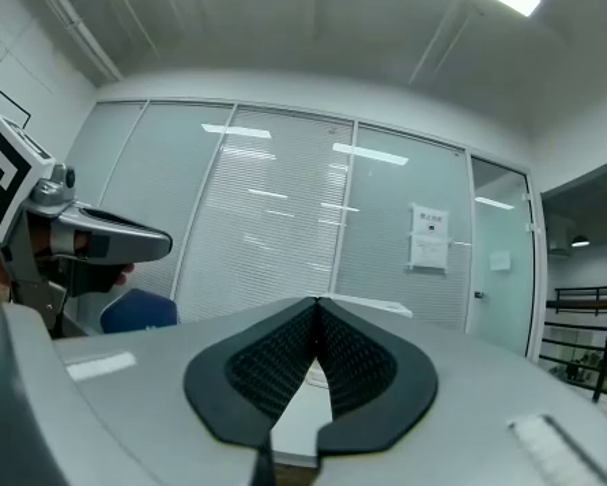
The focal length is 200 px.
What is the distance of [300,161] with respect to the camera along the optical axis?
1446mm

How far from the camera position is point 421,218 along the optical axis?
4.500 feet

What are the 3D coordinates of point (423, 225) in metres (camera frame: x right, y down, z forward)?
(0.885, -0.104, 1.365)

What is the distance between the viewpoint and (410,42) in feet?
4.206

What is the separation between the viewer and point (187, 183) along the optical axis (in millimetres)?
1451

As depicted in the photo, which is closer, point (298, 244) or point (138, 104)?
point (298, 244)

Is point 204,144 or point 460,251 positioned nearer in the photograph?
point 460,251

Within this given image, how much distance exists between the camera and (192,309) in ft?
4.486

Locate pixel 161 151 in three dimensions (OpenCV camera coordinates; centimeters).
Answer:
(-126.2, -73.4, 148.8)

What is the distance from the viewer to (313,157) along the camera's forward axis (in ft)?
4.749

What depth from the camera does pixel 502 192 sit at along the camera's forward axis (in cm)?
141.8

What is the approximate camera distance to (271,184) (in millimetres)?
1434

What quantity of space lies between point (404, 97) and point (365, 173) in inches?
37.52

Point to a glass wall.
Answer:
[279,245]

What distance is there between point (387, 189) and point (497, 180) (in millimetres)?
1256

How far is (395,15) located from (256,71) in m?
1.484

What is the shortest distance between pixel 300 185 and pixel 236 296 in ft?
2.886
